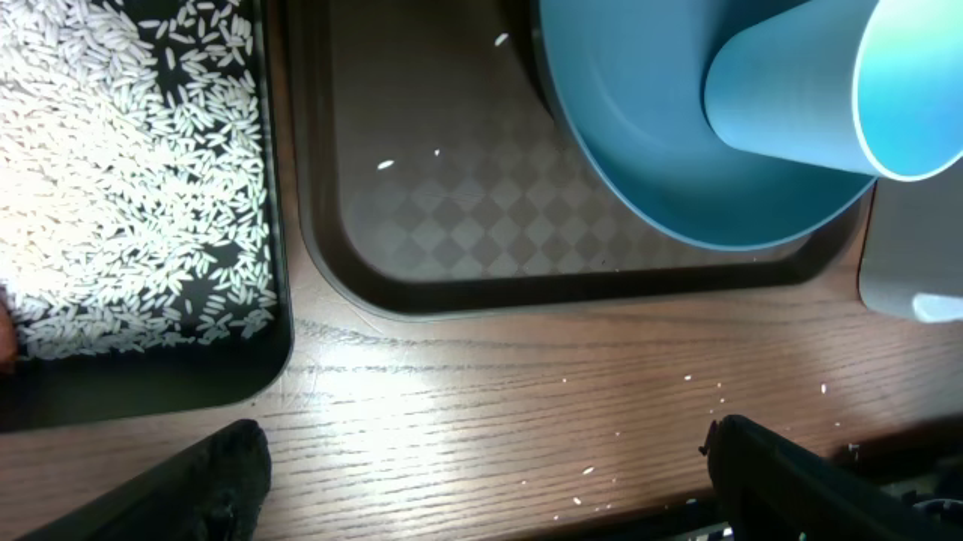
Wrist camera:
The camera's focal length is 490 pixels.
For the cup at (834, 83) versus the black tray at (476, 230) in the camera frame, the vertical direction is up.
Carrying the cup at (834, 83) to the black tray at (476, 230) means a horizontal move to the left in the frame.
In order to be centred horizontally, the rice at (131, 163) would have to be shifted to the right.
